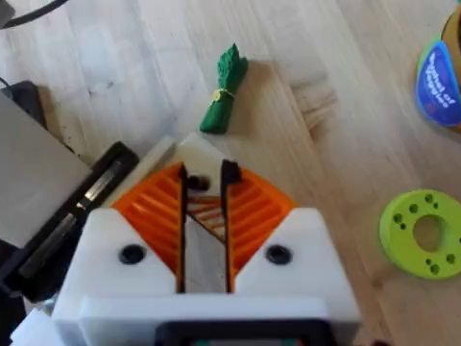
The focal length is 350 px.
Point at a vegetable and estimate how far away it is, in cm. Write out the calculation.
Pixel: (224, 86)
Opposite edges: (210, 133), (238, 48)
Apparent span = √((238 - 210)² + (133 - 48)²) = 89 px
Actual span ≈ 10.5 cm
Depth = focal length × actual span / apparent span = 350 × 10.5 / 89 = 41.3 cm
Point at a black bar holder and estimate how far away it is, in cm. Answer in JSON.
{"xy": [68, 231], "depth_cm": 19.7}
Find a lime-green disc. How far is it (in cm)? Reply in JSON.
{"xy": [428, 231], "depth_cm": 37.1}
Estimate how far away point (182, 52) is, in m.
0.443
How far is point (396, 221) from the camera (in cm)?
37.0
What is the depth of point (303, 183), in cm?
39.6
